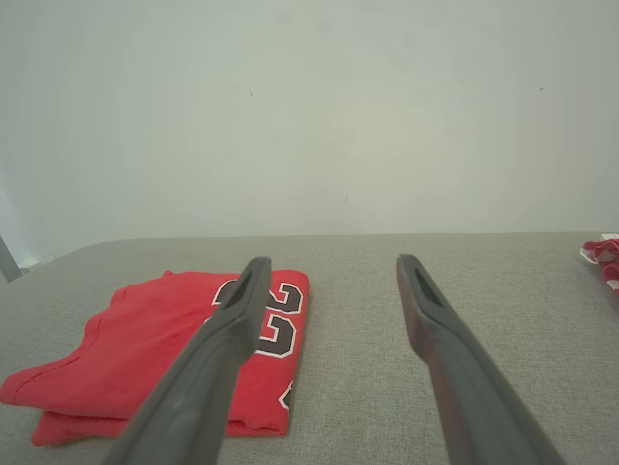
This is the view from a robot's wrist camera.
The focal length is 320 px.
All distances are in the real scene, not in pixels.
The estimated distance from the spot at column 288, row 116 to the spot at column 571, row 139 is 461mm.
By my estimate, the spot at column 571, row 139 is 455mm from the camera.
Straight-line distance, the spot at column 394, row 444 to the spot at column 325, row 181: 457mm.
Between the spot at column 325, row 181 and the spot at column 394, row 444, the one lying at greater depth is the spot at column 325, row 181.
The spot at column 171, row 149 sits 621mm from the camera.
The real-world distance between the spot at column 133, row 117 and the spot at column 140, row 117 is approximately 15mm.
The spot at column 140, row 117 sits 610mm from the camera.
